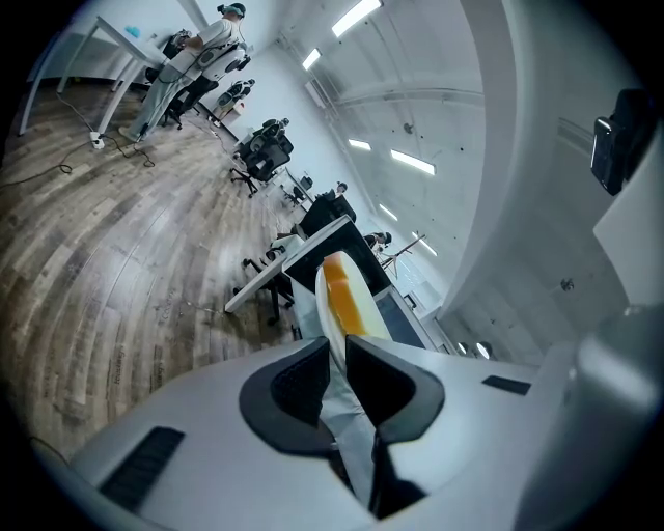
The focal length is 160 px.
Question: How far away from the viewer does the surface at (267, 222) sit?
1) 5.8 feet 2) 8.2 feet
Answer: 2)

Question: Distance from the surface at (438, 216) to the surface at (249, 197)?
1) 9.6 feet 2) 21.6 feet 3) 14.4 feet
Answer: 3)

Question: How far does the surface at (249, 197) lie from the point of view of this shot?
1) 12.2 feet 2) 18.6 feet 3) 5.3 feet 4) 8.1 feet
Answer: 4)

Question: By how much does the camera's distance to the surface at (205, 177) exceed its distance to the surface at (190, 260)?
1) 0.9 feet 2) 0.6 feet 3) 1.4 feet 4) 2.1 feet
Answer: 4)

Question: Which one is more distant from the lens: the surface at (212, 245) or the surface at (403, 135)?
1) the surface at (212, 245) 2) the surface at (403, 135)
Answer: 2)

Question: I'd like the distance from the camera to the surface at (438, 216).
1) 11.8 feet 2) 20.3 feet
Answer: 1)

